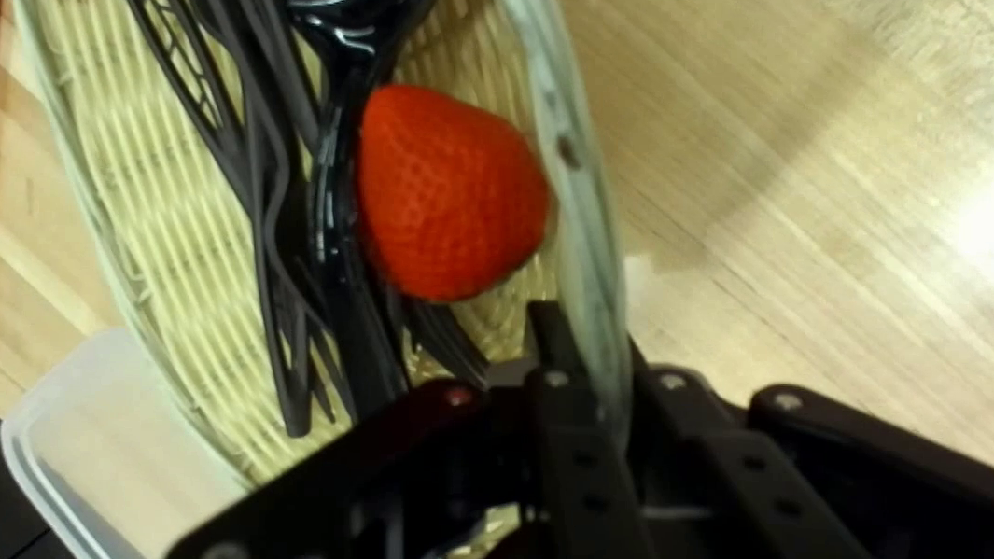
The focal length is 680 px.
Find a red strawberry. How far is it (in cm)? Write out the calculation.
Location: (455, 195)
Opposite edges: (449, 302), (458, 100)
Apparent span = sqrt((458 - 449)^2 + (302 - 100)^2) = 202 px
Actual span ≈ 4.8 cm
Distance = focal length * actual span / apparent span = 680 * 4.8 / 202 = 16.2 cm
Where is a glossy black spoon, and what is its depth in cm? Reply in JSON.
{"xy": [334, 186], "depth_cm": 16.9}
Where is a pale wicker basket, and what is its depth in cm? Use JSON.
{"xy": [147, 213], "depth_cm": 21.8}
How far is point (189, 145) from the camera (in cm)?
22.0
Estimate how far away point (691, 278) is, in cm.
23.1
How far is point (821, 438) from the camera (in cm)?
11.0
